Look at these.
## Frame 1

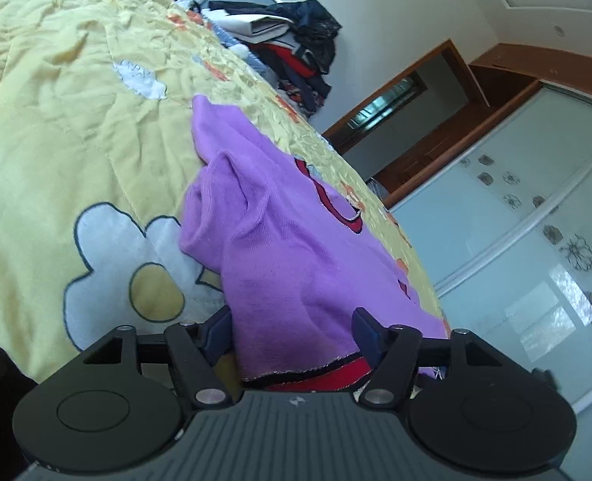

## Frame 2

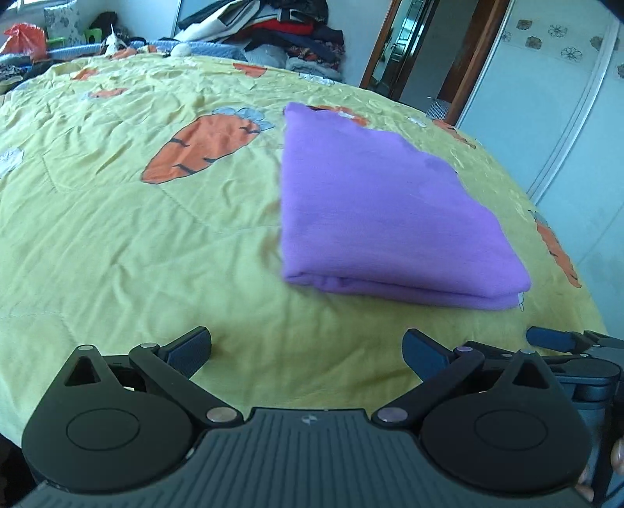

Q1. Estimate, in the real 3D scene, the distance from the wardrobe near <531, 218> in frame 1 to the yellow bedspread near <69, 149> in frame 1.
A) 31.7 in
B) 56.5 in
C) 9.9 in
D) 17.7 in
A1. B

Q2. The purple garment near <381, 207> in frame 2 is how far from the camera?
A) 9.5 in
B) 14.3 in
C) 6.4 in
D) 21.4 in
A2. A

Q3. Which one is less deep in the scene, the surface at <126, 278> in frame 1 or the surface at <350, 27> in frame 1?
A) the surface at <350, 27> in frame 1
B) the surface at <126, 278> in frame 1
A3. B

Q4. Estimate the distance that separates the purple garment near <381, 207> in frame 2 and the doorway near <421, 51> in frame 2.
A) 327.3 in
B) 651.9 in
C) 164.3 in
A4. C

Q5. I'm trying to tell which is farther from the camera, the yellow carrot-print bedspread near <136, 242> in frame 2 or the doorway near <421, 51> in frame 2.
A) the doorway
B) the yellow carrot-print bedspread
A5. A

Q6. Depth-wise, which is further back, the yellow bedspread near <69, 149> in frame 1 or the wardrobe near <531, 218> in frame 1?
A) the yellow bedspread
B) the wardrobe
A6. B

